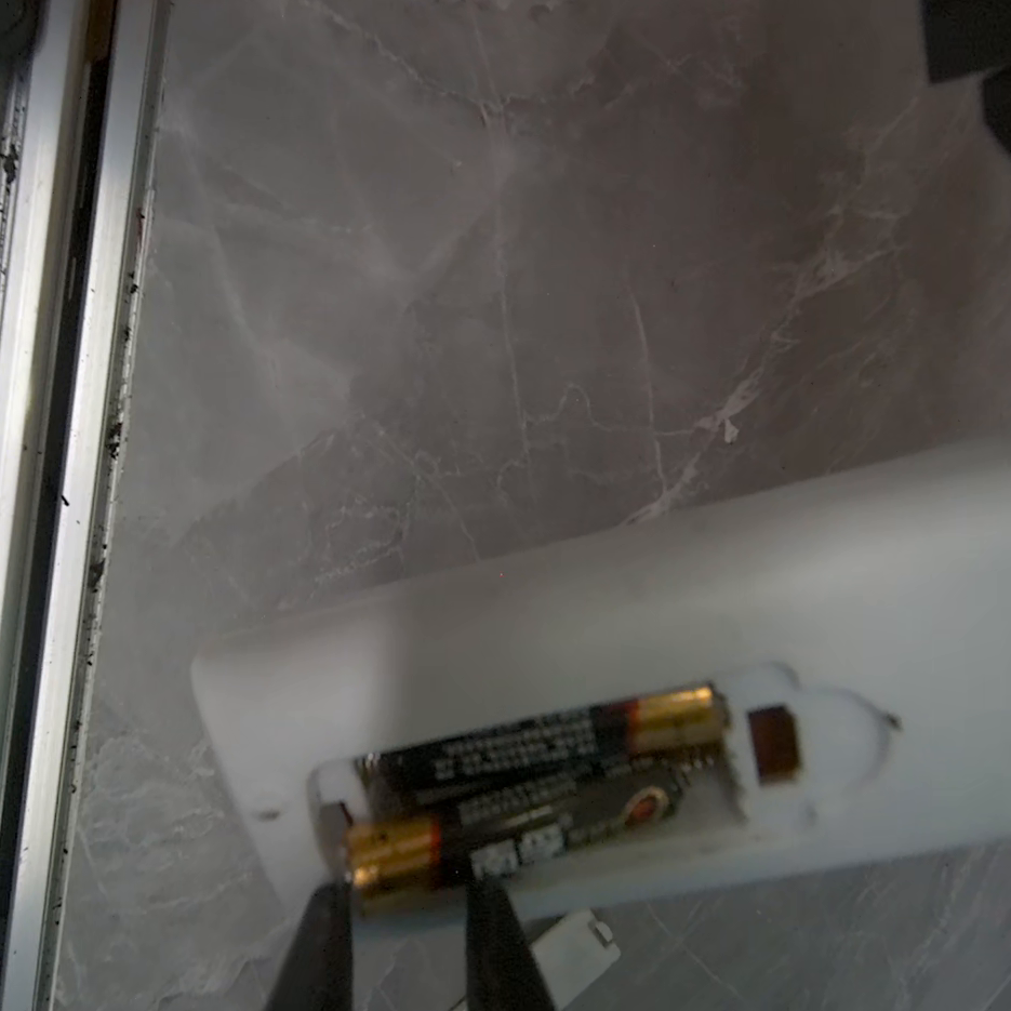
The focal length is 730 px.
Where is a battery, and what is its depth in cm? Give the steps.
Location: (602, 736)
Opposite edges: (365, 785), (727, 711)
Size in pixels = √((727 − 365)² + (785 − 711)²) = 369 px
Real size ≈ 4.7 cm
Distance = focal length × real size / size in pixels = 730 × 4.7 / 369 = 9.3 cm
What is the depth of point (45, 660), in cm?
20.5
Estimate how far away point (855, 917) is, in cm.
28.4
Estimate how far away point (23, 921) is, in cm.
20.6
